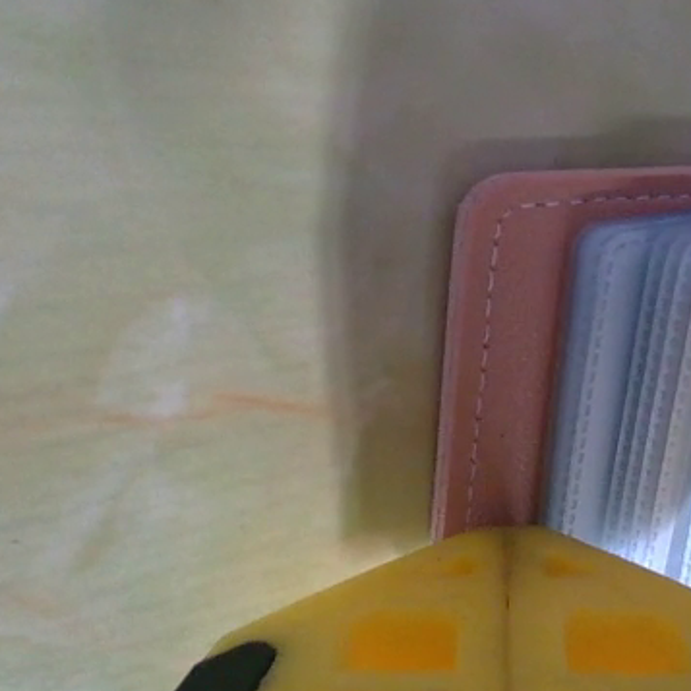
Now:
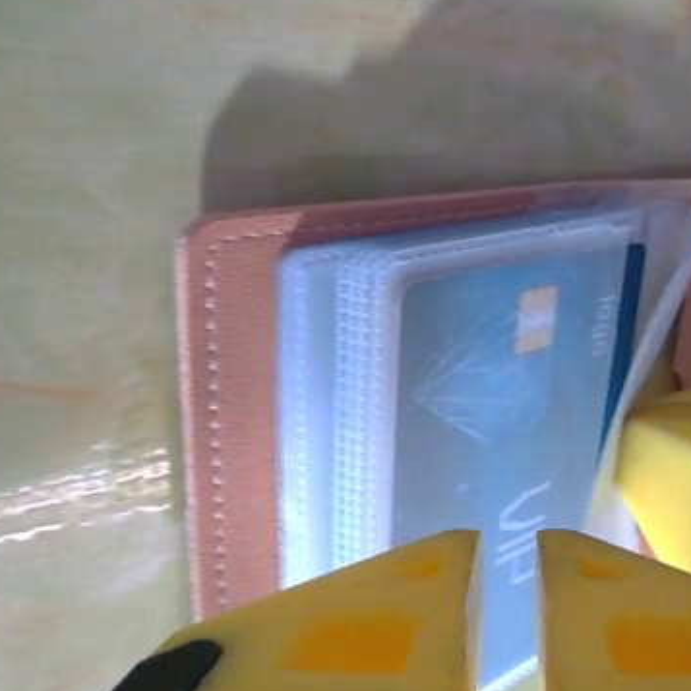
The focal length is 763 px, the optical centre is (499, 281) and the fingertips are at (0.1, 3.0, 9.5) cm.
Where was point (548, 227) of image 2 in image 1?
out of view
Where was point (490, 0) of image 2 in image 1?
out of view
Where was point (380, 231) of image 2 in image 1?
[685, 207]
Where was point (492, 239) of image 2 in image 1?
out of view
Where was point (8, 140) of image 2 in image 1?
[258, 76]
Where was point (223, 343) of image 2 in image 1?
[499, 336]
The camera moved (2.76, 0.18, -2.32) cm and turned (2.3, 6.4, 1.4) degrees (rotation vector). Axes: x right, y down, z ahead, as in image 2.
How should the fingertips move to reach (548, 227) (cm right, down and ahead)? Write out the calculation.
Match in image 1: out of view, so can't triangulate
Depth ~ 12.2 cm
Right of the camera = (x - centre x) * depth / focal length = (548 - 499) * 12.2 / 763 = 0.8 cm
Down from the camera = (y - centre y) * depth / focal length = (227 - 281) * 12.2 / 763 = -0.9 cm
Offset = (right, down, depth) - fingertips = (0.8, -0.9, 12.2) - (0.1, 3.0, 9.5) = (0.7, -3.9, 2.7) cm
Between the fingers? no
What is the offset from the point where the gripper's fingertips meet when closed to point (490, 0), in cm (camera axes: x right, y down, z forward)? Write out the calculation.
Match in image 1: out of view, so can't triangulate
Depth ~ 11.8 cm
Right of the camera = (x - centre x) * depth / focal length = (490 - 499) * 11.8 / 763 = -0.1 cm
Down from the camera = (y - centre y) * depth / focal length = (0 - 281) * 11.8 / 763 = -4.3 cm
Offset = (right, down, depth) - fingertips = (-0.1, -4.3, 11.8) - (0.1, 3.0, 9.5) = (-0.2, -7.3, 2.3) cm
Between the fingers? no
